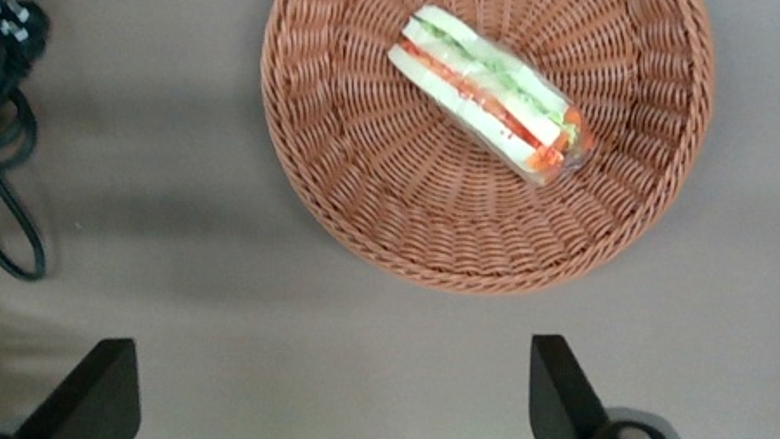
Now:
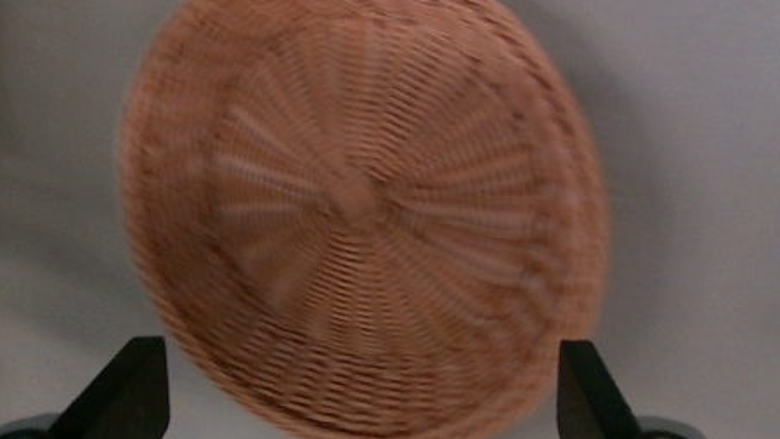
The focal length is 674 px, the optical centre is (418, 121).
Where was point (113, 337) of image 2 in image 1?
[239, 282]
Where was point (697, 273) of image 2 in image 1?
[758, 75]
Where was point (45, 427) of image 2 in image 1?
on the gripper
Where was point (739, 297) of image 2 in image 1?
out of view
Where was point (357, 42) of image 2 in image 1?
out of view
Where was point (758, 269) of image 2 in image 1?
out of view
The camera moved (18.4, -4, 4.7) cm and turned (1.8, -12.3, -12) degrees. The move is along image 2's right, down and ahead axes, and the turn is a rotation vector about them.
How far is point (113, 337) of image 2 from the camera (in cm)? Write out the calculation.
Same point in image 1: (239, 282)
Lens distortion: small
Without the rotation = (239, 282) rotated by (-1.8, 12.3, 12) degrees = (356, 273)
Parallax in x = 356 - 113 = 243 px
Pixels from centre = 356 - 418 = -62 px
Depth = (focal length * move right - pixels from centre * move ahead) / parallax = (674 * 18.4 - (-62) * 4.7) / 243 = (12401.6 - (-291.4)) / 243 = 12693 / 243 = 52.2 cm
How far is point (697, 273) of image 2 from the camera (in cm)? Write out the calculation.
Same point in image 1: (758, 75)
Lens distortion: small
Without the rotation = (758, 75) rotated by (-1.8, 12.3, 12) degrees = (964, 190)
Parallax in x = 964 - 697 = 267 px
Pixels from centre = 964 - 418 = 546 px
Depth = (focal length * move right - pixels from centre * move ahead) / parallax = (674 * 18.4 - 546 * 4.7) / 267 = (12401.6 - 2566.2) / 267 = 9835.4 / 267 = 36.8 cm
